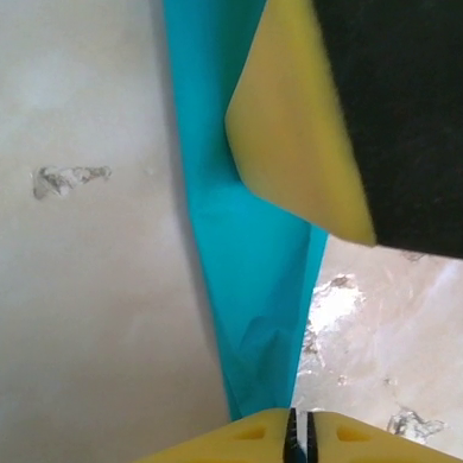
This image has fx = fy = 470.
Measure the sideways offset of the small scuff at 407,425 from the jaws. Roughly is fine.
About 27 millimetres to the right.
Along the gripper's pointing direction, how far is the fingertip plane from the small scuff at 407,425? Roughly is fine.
Around 18 millimetres to go.
